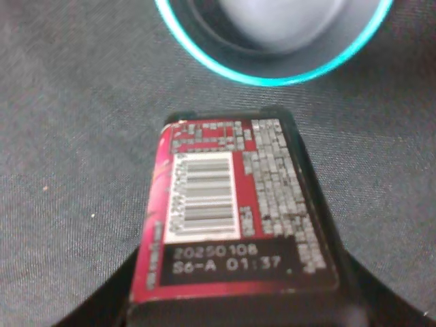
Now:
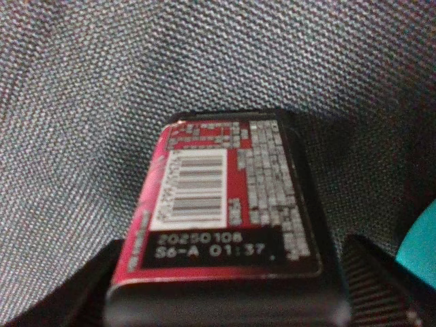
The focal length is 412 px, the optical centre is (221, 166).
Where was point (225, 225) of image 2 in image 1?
moved
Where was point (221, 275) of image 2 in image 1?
moved
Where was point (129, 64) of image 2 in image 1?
out of view
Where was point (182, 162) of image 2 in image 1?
moved
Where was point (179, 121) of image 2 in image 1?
moved
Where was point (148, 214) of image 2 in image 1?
moved
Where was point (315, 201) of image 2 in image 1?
on the gripper
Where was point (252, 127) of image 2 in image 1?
moved
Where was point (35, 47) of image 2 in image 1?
out of view
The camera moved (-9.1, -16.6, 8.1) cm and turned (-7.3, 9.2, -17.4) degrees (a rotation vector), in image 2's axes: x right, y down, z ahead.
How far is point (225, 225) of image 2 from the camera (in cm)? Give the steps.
In image 1: it moved, so can't triangulate
Depth ~ 8.8 cm
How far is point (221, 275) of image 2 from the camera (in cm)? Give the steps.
In image 1: it moved, so can't triangulate
Depth ~ 7.8 cm
